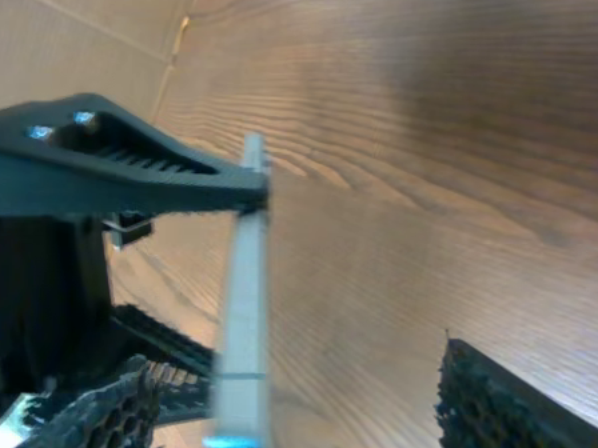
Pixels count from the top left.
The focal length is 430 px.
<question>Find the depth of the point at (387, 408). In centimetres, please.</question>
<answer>31.1 cm</answer>
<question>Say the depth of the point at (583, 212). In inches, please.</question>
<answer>9.8 in</answer>
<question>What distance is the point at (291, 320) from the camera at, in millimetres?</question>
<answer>401 mm</answer>
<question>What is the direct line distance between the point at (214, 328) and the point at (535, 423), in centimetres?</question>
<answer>45.2 cm</answer>
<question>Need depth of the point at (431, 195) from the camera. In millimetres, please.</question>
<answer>323 mm</answer>
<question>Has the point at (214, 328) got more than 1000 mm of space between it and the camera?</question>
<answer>no</answer>
